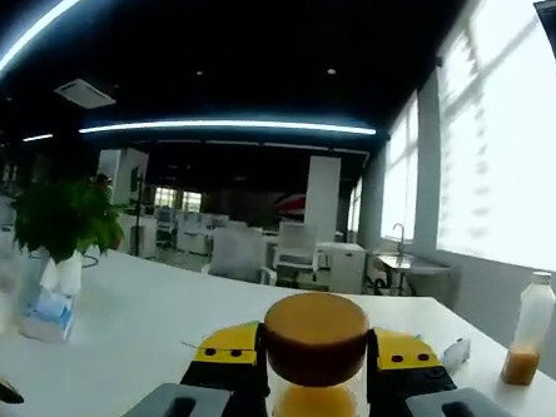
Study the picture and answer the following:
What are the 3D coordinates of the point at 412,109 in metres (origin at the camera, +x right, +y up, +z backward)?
(1.690, 1.282, -2.920)

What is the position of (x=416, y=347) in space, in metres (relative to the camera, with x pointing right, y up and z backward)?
(0.046, -0.050, -0.075)

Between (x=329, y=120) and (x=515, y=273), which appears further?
(x=329, y=120)

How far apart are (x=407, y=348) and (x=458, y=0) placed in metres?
2.74

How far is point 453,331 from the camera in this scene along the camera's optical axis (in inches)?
22.08

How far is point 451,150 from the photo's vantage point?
5.847 ft

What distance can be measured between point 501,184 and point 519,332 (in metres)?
1.20

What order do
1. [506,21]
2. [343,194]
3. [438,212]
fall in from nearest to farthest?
[506,21], [438,212], [343,194]

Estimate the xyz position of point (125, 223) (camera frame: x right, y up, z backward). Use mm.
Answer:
(-2643, -272, -4038)

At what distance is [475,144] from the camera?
55.19 inches

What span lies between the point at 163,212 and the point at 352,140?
3912 millimetres

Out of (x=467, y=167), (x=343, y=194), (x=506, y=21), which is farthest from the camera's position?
(x=343, y=194)

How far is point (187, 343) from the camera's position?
1.565 ft

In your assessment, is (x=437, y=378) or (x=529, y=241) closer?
(x=437, y=378)

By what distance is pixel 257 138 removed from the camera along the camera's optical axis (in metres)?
4.97

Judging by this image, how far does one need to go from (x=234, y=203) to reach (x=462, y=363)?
492.1cm

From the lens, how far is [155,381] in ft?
1.06

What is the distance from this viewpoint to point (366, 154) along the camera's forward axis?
4899 millimetres

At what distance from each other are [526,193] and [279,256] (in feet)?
8.48

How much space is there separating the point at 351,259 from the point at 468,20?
288.3 centimetres

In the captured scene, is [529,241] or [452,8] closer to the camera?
[529,241]

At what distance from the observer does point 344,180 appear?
16.829 ft

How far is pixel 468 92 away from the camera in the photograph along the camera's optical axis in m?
1.46
